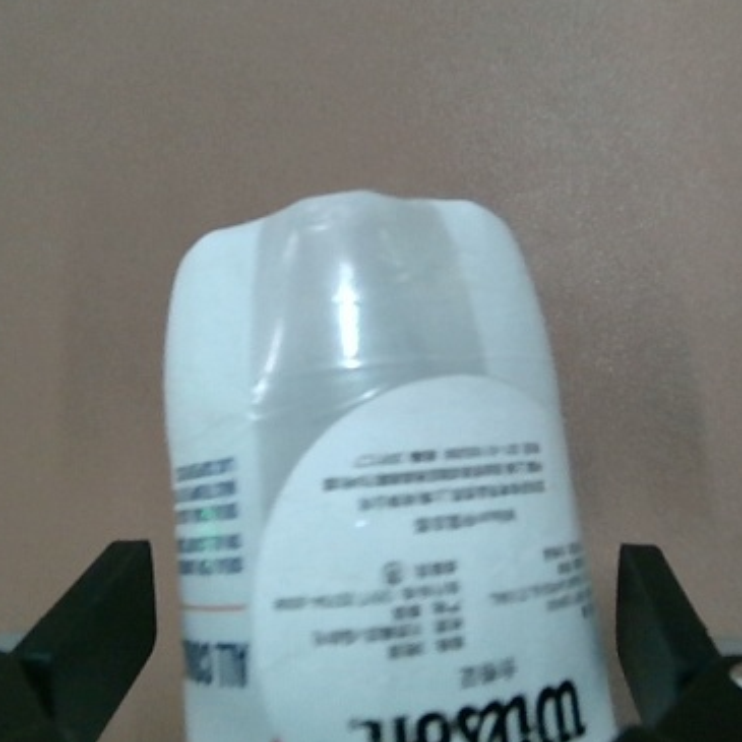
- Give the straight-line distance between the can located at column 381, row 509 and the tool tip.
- Around 6.0 cm, I'd say.
